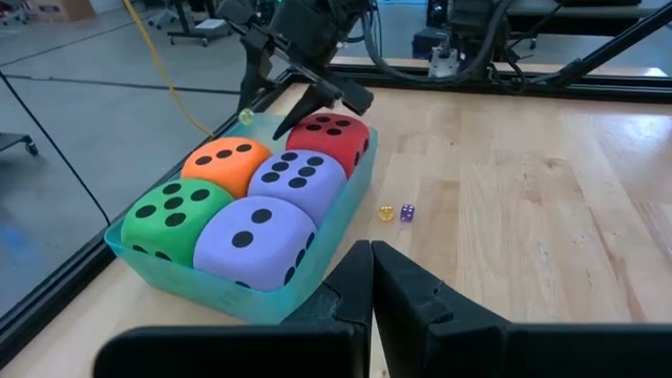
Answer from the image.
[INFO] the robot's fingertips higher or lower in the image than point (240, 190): Lower
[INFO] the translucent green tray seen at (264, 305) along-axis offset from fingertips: 11.2cm
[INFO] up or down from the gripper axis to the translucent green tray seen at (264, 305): Down
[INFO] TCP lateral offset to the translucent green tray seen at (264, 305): Left by 6.6cm
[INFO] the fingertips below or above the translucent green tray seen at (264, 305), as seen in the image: Above
